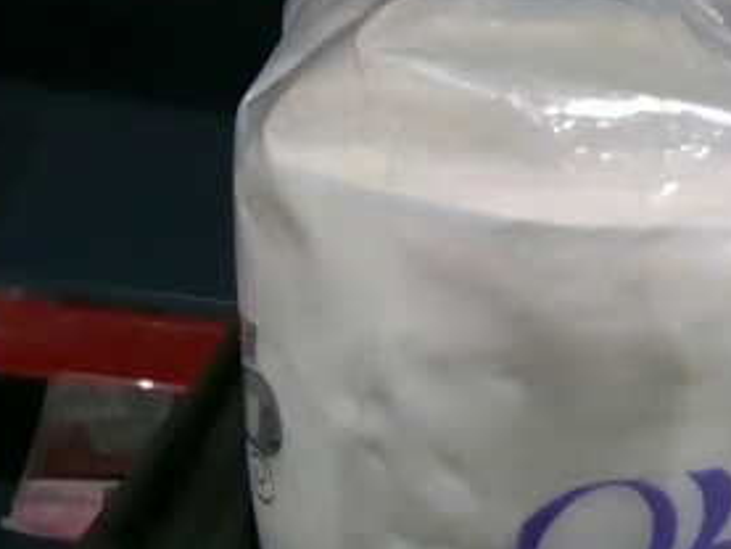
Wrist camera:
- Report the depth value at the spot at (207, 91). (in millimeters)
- around 490 millimeters
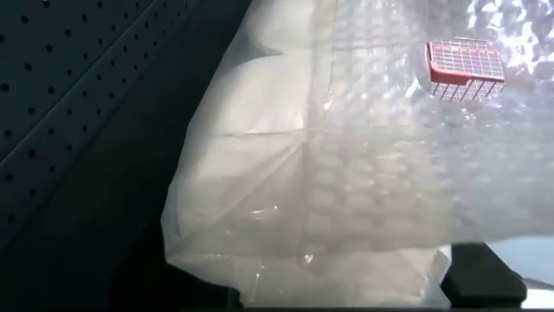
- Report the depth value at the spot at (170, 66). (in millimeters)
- around 367 millimeters
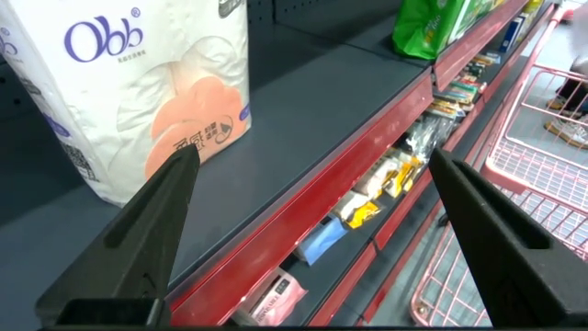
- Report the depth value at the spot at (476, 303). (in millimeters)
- around 1050 millimeters
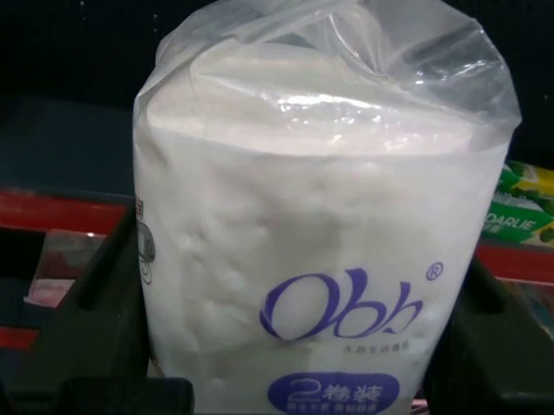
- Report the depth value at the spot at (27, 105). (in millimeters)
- around 433 millimeters
